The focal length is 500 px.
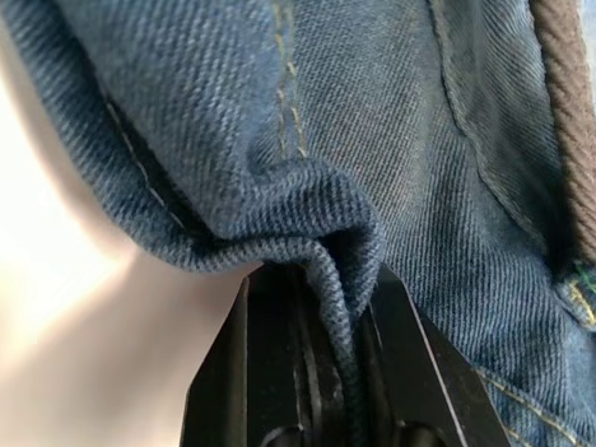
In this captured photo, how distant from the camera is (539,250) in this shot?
0.366ft

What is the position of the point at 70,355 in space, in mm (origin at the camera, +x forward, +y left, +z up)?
(83, 39, -23)

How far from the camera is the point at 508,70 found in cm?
10.3

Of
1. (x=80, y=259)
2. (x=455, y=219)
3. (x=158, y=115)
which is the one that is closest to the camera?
(x=158, y=115)

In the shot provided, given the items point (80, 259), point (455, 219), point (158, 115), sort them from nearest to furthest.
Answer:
1. point (158, 115)
2. point (80, 259)
3. point (455, 219)

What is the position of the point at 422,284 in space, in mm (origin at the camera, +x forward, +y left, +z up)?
(105, -26, -13)

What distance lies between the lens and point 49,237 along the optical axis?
0.254ft

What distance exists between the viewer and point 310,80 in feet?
0.302

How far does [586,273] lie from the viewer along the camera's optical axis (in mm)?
104

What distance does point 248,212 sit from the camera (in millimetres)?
66

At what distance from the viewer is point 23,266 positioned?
76 mm

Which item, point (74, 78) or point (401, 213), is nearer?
point (74, 78)

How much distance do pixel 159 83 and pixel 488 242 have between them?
0.258ft

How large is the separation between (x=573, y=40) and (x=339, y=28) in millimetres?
42

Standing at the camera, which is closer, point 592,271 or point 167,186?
point 167,186

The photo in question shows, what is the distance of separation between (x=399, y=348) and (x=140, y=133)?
1.74 inches

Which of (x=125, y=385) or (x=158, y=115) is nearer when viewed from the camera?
(x=158, y=115)

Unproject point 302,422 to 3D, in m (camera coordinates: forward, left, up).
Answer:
(0.057, 0.000, -0.023)

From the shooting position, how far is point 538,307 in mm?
105

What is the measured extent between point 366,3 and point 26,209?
0.230ft

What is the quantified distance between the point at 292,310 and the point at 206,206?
18 millimetres

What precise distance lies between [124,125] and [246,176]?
1.8cm

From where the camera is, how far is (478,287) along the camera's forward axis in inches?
4.10
